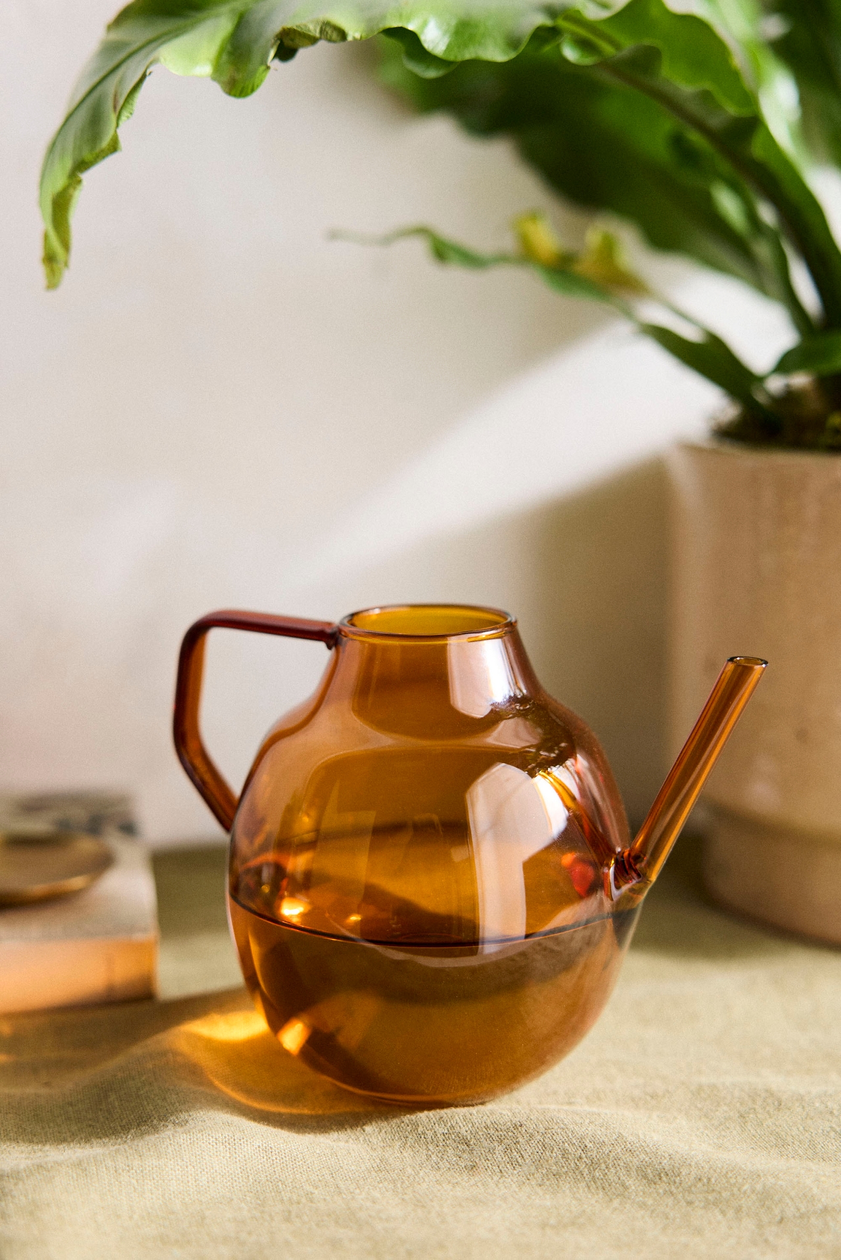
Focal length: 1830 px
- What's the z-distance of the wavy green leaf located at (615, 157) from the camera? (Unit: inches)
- I'd estimate 28.3 in.
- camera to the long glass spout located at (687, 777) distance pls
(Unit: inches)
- 21.3 in, roughly.
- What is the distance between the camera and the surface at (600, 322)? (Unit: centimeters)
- Roughly 76.1 cm.
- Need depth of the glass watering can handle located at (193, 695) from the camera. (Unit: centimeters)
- It's 58.5 cm away.
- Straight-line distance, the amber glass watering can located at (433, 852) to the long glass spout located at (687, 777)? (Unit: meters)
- They're about 0.085 m apart.
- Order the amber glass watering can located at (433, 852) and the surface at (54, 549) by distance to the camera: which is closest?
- The amber glass watering can located at (433, 852) is closest.
